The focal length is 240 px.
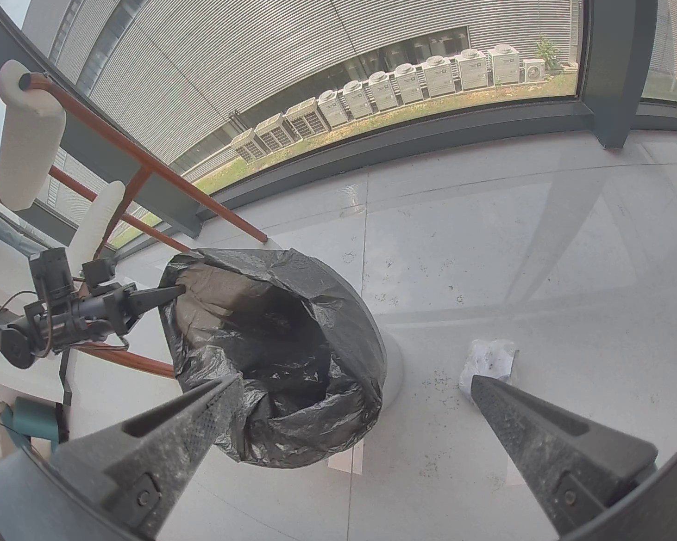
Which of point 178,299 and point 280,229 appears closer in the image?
point 178,299

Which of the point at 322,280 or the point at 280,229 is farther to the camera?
the point at 280,229

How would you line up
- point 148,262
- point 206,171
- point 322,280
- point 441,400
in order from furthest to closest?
point 148,262
point 206,171
point 441,400
point 322,280

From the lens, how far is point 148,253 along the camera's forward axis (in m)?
1.239

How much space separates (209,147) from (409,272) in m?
0.771

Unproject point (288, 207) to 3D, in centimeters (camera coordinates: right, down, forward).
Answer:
(-16.1, -19.9, 74.5)

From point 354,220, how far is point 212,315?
1.327 feet

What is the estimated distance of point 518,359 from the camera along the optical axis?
0.323m

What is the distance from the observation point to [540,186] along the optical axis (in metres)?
0.395

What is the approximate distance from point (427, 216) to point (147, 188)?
99.9cm

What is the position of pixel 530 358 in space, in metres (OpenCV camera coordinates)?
(0.313, 0.149, 0.312)

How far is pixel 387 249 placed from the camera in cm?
51.9

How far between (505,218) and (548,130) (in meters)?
0.294

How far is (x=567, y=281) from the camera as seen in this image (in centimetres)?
31.7

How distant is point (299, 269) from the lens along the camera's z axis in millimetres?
235

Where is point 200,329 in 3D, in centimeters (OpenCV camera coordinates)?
(-17.9, 7.6, 28.7)

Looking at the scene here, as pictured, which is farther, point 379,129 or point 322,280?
point 379,129

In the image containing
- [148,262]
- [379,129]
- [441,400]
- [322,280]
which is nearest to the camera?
[322,280]

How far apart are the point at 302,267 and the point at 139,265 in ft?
5.242

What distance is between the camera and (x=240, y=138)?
2.248ft

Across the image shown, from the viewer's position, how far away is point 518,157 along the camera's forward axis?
44.0cm

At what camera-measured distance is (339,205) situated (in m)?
0.640

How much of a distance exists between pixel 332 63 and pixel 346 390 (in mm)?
646
